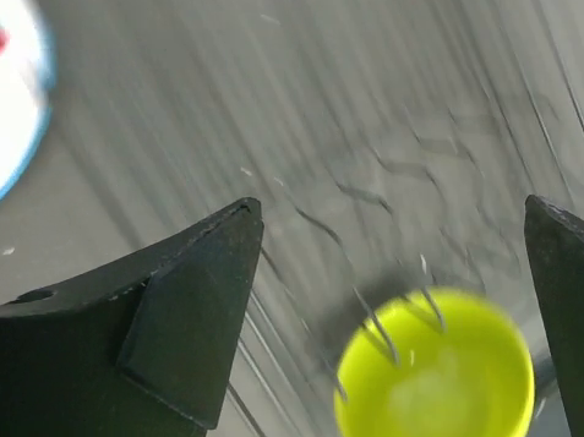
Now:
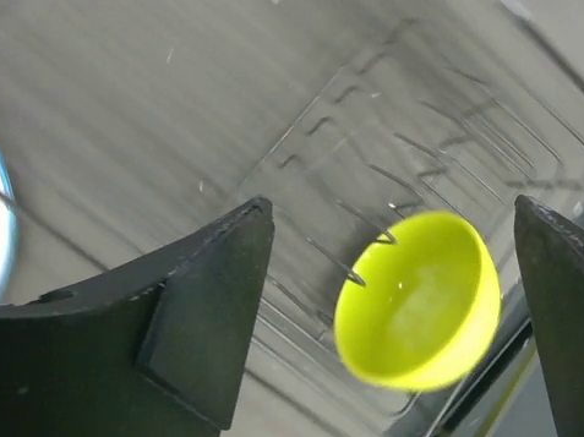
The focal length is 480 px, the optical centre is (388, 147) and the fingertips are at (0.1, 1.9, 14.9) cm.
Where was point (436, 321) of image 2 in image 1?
[448, 423]
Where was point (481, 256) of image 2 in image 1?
[527, 377]
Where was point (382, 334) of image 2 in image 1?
[381, 404]
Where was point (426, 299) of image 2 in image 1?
[442, 388]
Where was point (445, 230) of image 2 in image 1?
[480, 319]
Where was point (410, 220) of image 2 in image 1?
[443, 290]
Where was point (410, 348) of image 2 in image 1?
out of view
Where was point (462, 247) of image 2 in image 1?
[497, 349]
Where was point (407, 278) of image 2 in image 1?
[424, 351]
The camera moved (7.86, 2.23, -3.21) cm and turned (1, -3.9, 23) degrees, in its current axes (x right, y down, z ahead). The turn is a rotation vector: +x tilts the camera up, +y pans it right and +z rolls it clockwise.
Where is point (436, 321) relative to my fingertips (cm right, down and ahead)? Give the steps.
Same point in image 1: (448, 423)
Lens distortion: small
Corrected for the turn = (448, 423) rotated by (-1, 3.9, -23) degrees = (590, 386)
Parallax in x = 590 − 436 = 154 px
Pixels from centre = 590 − 388 = 202 px
Depth = (focal length × move right − pixels from centre × move ahead) ÷ parallax = (480 × 7.86 − 202 × (-3.21)) ÷ 154 = (3772.8 − (-648.42)) ÷ 154 = 4421.22 ÷ 154 = 28.7 cm
Right of the camera = (x − centre x) × depth ÷ focal length = (436 − 388) × 28.7 ÷ 480 = 2.9 cm
Down from the camera = (y − centre y) × depth ÷ focal length = (321 − 147) × 28.7 ÷ 480 = 10.4 cm
Offset = (right, down, depth) − fingertips = (2.9, 10.4, 28.7) − (0.1, 1.9, 14.9) = (2.8, 8.5, 13.8) cm
Is that point where the fingertips would close? no
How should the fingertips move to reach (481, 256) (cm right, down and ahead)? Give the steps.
Same point in image 1: (527, 377)
Lens distortion: small
Corrected for the turn = (527, 377) rotated by (-1, 3.9, -23) degrees = (648, 312)
Parallax in x = 648 − 481 = 167 px
Pixels from centre = 648 − 388 = 260 px
Depth = (focal length × move right − pixels from centre × move ahead) ÷ parallax = (480 × 7.86 − 260 × (-3.21)) ÷ 167 = (3772.8 − (-834.6)) ÷ 167 = 4607.4 ÷ 167 = 27.6 cm
Right of the camera = (x − centre x) × depth ÷ focal length = (481 − 388) × 27.6 ÷ 480 = 5.3 cm
Down from the camera = (y − centre y) × depth ÷ focal length = (256 − 147) × 27.6 ÷ 480 = 6.3 cm
Offset = (right, down, depth) − fingertips = (5.3, 6.3, 27.6) − (0.1, 1.9, 14.9) = (5.2, 4.4, 12.7) cm
Is that point where the fingertips would close? no
